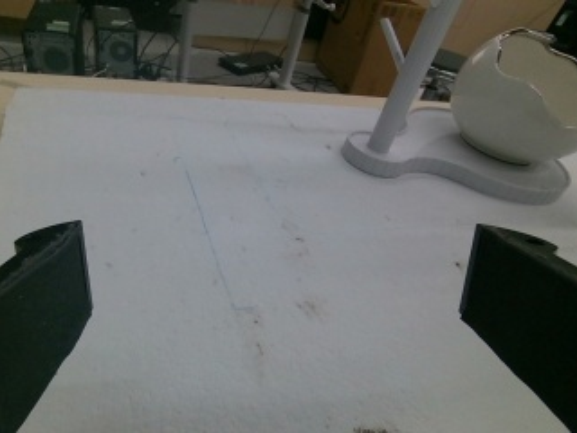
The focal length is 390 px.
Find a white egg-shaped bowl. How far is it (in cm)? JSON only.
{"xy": [532, 110], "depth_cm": 33.4}
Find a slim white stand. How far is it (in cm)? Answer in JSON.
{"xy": [433, 152], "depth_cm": 36.9}
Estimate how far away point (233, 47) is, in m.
2.42
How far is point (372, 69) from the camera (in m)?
2.21
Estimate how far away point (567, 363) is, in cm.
6.8
